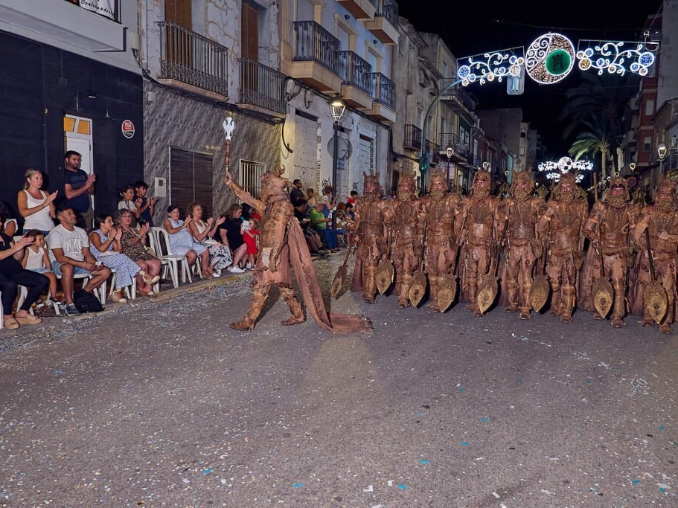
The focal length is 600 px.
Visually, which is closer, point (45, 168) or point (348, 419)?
point (348, 419)

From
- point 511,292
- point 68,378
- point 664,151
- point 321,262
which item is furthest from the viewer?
point 664,151

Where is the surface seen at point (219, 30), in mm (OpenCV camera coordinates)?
(-3022, -5689, 15412)

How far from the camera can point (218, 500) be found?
10.8ft

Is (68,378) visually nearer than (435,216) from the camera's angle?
Yes

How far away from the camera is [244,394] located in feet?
16.1

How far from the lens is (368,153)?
27.3 m

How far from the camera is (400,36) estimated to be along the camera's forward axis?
29782 millimetres

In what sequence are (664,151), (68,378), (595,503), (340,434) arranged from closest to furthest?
(595,503) → (340,434) → (68,378) → (664,151)

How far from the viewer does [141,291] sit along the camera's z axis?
9.15 meters

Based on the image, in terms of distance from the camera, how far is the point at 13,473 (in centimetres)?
359

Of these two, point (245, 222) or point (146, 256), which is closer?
point (146, 256)

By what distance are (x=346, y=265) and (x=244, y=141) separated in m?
8.71

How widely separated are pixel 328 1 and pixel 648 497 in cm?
2083

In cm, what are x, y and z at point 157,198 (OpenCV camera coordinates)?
(-410, -124, 1373)

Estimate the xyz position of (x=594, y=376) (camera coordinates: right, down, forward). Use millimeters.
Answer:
(2355, 1133, 5540)

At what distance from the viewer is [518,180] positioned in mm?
8420

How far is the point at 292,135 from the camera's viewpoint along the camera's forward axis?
19.2m

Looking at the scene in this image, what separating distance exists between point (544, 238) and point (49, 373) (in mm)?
6156

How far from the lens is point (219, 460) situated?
12.4 feet

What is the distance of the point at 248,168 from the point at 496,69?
752 centimetres

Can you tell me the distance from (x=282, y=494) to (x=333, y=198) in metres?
15.8

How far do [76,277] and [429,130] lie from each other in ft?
105
